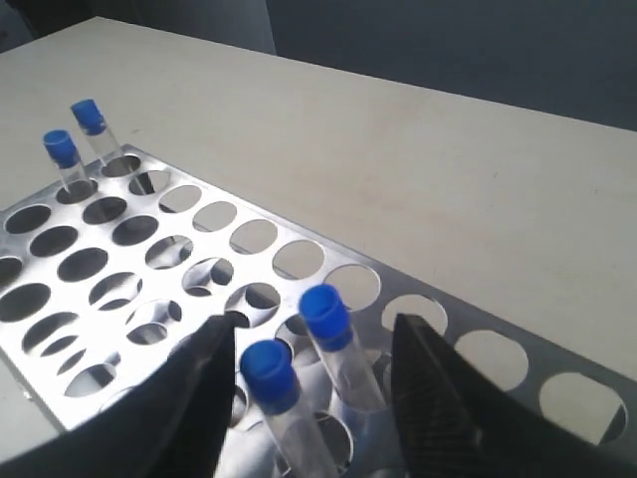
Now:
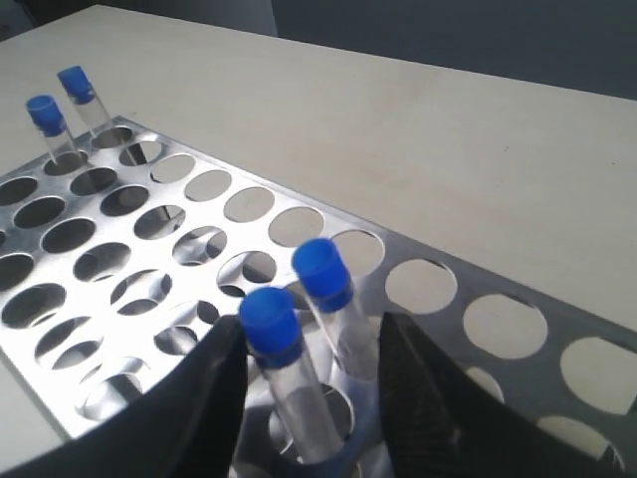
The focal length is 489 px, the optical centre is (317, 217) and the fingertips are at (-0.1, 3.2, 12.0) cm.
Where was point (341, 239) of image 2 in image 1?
[341, 271]
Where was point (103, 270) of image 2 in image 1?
[115, 299]
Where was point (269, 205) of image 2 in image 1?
[272, 237]
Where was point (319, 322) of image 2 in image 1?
[320, 354]
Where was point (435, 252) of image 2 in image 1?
[428, 288]
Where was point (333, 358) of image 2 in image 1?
[333, 388]
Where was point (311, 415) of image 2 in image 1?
[307, 446]
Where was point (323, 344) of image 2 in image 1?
[322, 375]
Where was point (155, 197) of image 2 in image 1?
[164, 227]
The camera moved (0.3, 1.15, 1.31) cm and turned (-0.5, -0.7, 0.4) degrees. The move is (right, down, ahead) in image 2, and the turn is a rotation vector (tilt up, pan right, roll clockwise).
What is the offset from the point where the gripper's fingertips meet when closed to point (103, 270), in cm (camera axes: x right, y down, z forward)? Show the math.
Match in image 1: (115, 299)
Lens distortion: small
Corrected for the turn = (115, 299) rotated by (0.5, 0.7, -0.4) degrees = (123, 296)
Parallax in y = 296 - 270 = 26 px
Pixels from centre = 296 - 217 = 79 px
Depth = (focal length * move down - pixels from centre * move ahead) / parallax = (489 * 1.15 - 79 * 1.31) / 26 = (562.35 - 103.49) / 26 = 458.86 / 26 = 17.6 cm
Right of the camera = (x - centre x) * depth / focal length = (103 - 317) * 17.6 / 489 = -7.7 cm
Down from the camera = (y - centre y) * depth / focal length = (270 - 217) * 17.6 / 489 = 1.9 cm
From the fingertips = (right, down, depth) - fingertips = (-7.7, 1.9, 17.6) - (-0.1, 3.2, 12.0) = (-7.6, -1.3, 5.6) cm
If I closed now, would that point be between the fingertips? no
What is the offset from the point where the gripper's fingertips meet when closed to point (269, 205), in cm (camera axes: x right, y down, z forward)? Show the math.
Match in image 1: (272, 237)
Lens distortion: small
Corrected for the turn = (272, 237) rotated by (0.5, 0.7, -0.4) degrees = (278, 233)
Parallax in y = 233 - 205 = 28 px
Pixels from centre = 233 - 217 = 16 px
Depth = (focal length * move down - pixels from centre * move ahead) / parallax = (489 * 1.15 - 16 * 1.31) / 28 = (562.35 - 20.96) / 28 = 541.39 / 28 = 19.3 cm
Right of the camera = (x - centre x) * depth / focal length = (269 - 317) * 19.3 / 489 = -1.9 cm
Down from the camera = (y - centre y) * depth / focal length = (205 - 217) * 19.3 / 489 = -0.5 cm
From the fingertips = (right, down, depth) - fingertips = (-1.9, -0.5, 19.3) - (-0.1, 3.2, 12.0) = (-1.8, -3.7, 7.3) cm
If I closed now, would that point be between the fingertips? no
